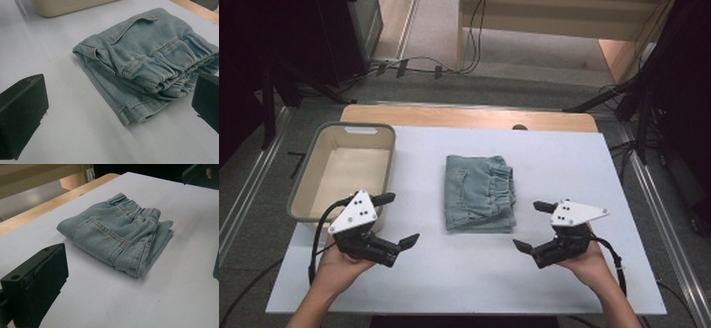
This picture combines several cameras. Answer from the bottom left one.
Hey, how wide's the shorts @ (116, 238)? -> roughly 17.4 centimeters
